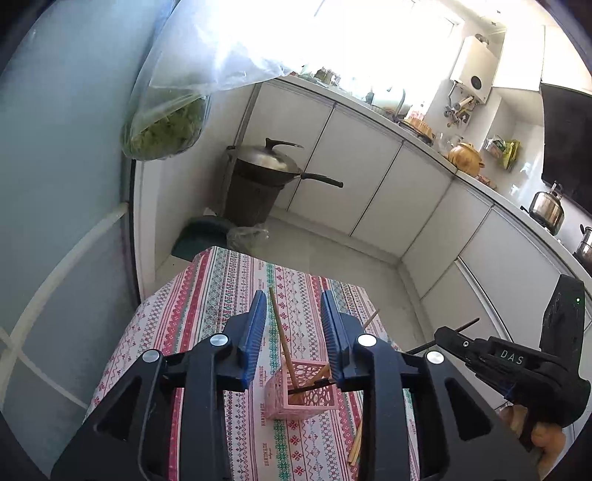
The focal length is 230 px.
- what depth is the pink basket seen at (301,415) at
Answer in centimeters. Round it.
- I'd estimate 26 cm.
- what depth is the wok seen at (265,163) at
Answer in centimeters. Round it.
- I'd estimate 85 cm.
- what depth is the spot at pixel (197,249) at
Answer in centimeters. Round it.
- I'd estimate 87 cm.
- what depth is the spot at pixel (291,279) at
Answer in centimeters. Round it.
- I'd estimate 57 cm.
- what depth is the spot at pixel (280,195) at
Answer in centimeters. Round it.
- I'd estimate 125 cm.
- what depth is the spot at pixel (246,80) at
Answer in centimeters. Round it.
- I'd estimate 17 cm.
